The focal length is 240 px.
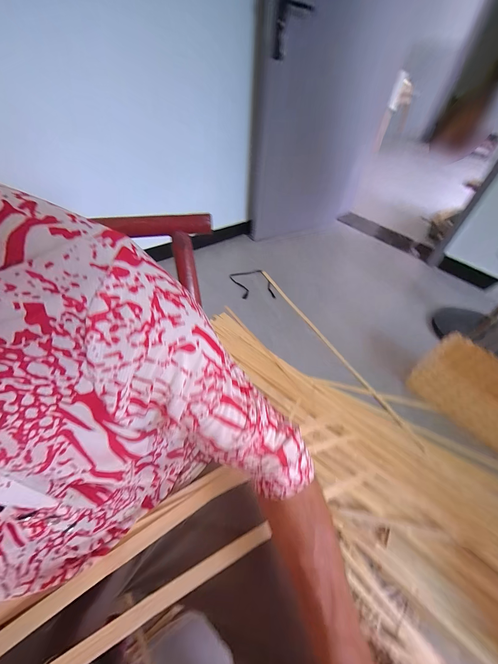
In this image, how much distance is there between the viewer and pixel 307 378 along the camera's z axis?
96.0cm

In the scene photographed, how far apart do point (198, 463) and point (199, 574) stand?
11.8 cm

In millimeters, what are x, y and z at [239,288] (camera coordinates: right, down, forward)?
(-54, -241, 1330)

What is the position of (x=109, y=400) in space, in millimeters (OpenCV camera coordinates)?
(-90, 44, 155)

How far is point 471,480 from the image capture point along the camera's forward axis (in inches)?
29.60

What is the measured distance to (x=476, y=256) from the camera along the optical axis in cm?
144.2

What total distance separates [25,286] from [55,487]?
0.17 metres

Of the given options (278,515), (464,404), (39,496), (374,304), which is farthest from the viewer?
(374,304)

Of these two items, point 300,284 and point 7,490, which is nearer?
point 7,490

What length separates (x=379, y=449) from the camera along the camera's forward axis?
2.519 ft

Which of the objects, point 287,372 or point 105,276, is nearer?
point 105,276

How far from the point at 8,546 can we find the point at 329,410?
825mm

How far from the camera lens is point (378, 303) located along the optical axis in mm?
1489

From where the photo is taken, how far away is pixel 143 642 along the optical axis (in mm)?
494

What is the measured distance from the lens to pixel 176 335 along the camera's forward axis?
16.7 centimetres

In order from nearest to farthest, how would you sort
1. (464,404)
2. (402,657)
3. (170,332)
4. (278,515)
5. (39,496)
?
(170,332) < (39,496) < (278,515) < (402,657) < (464,404)

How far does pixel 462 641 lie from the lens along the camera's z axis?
52.5cm

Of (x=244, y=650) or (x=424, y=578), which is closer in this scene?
(x=244, y=650)

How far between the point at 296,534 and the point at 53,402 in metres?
0.25

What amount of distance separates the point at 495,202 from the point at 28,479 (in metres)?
2.02

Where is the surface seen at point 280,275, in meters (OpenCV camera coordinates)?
(0.235, -0.416, 1.788)

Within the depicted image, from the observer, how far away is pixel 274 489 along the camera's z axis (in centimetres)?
25.6

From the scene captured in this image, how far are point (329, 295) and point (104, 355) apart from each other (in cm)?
176.8
